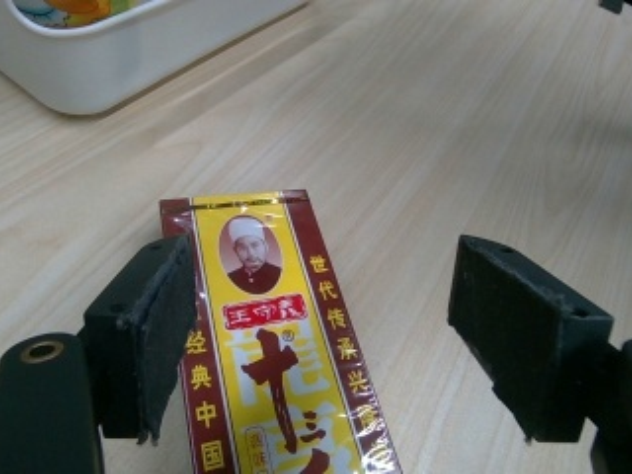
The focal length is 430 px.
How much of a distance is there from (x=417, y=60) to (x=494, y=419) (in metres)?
0.233

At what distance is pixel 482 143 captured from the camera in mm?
268

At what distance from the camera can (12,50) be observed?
17.2 cm

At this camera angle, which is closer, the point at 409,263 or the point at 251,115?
the point at 409,263

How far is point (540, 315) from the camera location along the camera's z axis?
0.074 m

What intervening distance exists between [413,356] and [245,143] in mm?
129

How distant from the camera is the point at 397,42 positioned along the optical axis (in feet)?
1.009

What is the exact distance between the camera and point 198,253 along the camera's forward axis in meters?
0.148

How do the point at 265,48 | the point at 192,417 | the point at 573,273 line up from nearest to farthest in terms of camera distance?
the point at 192,417 → the point at 573,273 → the point at 265,48

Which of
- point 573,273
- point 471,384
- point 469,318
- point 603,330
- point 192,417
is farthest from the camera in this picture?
point 573,273

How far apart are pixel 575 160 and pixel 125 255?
0.272 m

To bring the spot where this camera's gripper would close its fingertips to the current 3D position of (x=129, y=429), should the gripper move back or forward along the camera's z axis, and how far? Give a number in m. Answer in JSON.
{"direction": "back", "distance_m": 0.046}

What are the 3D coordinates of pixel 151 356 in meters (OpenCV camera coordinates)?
(-0.028, 0.020, 0.070)

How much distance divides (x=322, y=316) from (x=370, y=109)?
154 mm

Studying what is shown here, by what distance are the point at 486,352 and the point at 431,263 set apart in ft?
0.389

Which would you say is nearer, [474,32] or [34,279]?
[34,279]

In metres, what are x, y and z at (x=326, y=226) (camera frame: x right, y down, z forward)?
(0.005, -0.005, 0.201)

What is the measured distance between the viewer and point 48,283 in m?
0.153

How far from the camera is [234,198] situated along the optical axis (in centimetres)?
16.5

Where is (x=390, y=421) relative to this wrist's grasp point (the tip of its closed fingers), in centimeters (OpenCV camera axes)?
(2.5, 6.0, 4.5)

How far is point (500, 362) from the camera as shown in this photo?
8.4 cm

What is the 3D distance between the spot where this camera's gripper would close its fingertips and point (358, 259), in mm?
84

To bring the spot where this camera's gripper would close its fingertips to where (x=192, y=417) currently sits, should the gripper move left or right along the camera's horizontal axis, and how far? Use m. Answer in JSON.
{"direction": "left", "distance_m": 0.037}

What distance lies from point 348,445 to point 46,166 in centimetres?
16.6

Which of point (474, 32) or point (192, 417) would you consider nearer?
point (192, 417)

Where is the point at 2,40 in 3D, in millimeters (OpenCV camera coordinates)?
(-132, -83, 170)

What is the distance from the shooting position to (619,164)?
0.954 ft
